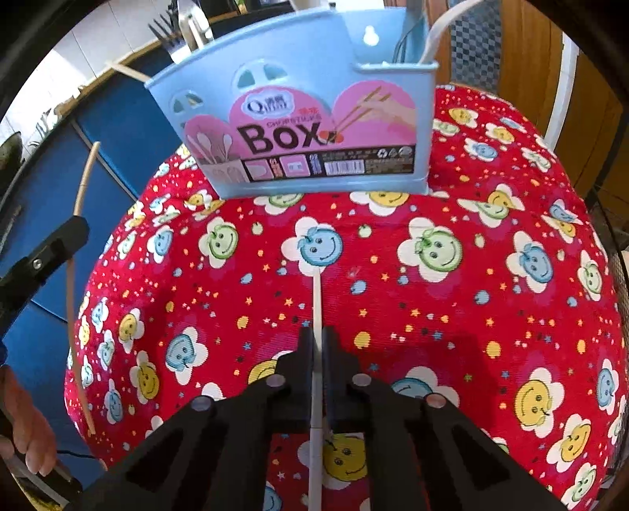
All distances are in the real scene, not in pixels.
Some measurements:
Measured point to point, the spot at pixel (x=198, y=138) and the spot at pixel (x=236, y=194) are 0.064 meters apart.
Out of the spot at pixel (x=211, y=227) and the spot at pixel (x=399, y=404), closest to the camera is the spot at pixel (x=399, y=404).
Seen from the camera, the spot at pixel (x=434, y=148) lies at a depth of 0.194 meters.
The distance from the camera to the spot at pixel (x=477, y=117) comes out to 0.199 meters.
The spot at pixel (x=198, y=138) sits 0.143 meters from the camera.
The depth of the spot at pixel (x=236, y=194) is 0.196 meters.
Looking through the camera, the spot at pixel (x=273, y=71) is about 0.093 meters away.
